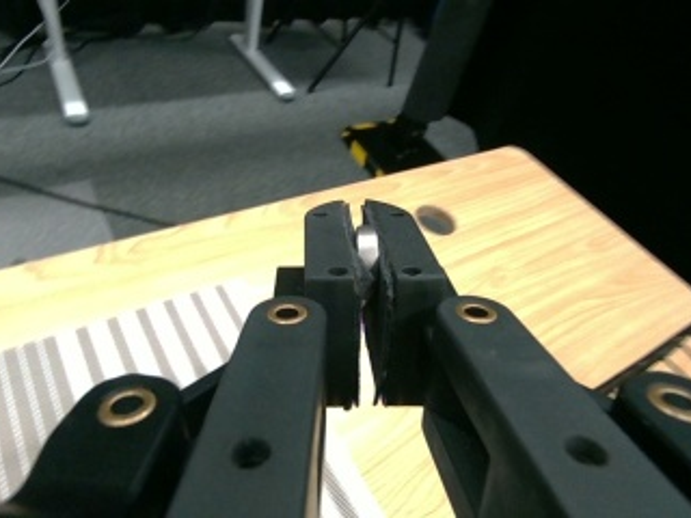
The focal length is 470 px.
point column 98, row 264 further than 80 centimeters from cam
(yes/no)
No

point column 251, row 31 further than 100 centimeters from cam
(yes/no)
Yes

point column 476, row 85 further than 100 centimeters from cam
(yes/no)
Yes

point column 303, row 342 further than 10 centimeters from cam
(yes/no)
No

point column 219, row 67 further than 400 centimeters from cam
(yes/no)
No

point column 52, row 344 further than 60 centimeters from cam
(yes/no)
No

